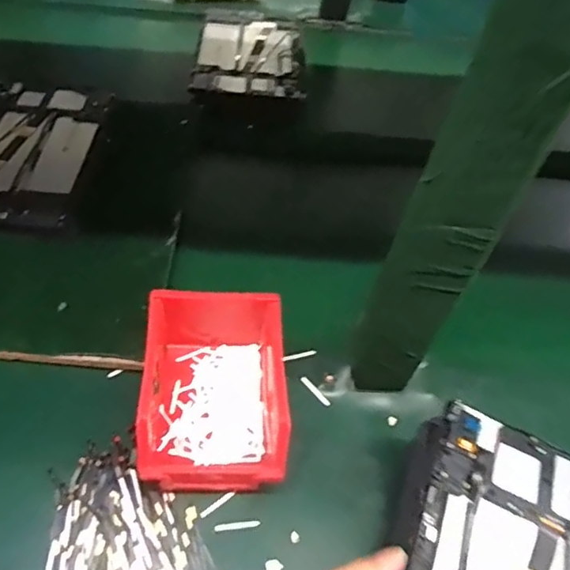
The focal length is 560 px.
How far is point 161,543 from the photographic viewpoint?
1.313 feet

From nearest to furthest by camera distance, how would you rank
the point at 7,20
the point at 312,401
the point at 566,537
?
the point at 566,537, the point at 312,401, the point at 7,20

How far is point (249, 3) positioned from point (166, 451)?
79.0 cm

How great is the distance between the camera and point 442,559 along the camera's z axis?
0.34m

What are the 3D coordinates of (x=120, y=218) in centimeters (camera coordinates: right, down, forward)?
(-17.7, -7.1, 58.5)

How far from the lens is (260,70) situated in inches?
31.43

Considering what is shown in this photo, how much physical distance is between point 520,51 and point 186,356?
34.9 cm

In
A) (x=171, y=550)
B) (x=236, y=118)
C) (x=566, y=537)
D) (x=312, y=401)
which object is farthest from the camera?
(x=236, y=118)

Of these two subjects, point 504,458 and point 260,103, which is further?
point 260,103

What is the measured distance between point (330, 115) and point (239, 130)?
381mm

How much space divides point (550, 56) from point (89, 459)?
1.305ft

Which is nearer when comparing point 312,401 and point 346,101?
point 312,401

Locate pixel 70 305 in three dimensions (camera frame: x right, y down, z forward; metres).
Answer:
(-0.199, 0.019, 0.504)

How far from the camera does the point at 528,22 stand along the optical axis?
24.8 centimetres

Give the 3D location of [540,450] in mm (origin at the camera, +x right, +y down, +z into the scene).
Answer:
(169, 111, 395)

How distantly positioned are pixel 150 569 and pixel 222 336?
0.20m

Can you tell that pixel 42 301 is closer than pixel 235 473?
No

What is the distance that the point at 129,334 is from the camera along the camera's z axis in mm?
505

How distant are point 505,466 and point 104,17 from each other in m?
0.96

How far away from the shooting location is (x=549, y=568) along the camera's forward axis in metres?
0.35

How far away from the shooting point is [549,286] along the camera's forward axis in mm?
638

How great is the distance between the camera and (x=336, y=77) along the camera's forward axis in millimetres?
990

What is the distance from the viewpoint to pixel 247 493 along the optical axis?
0.43 meters
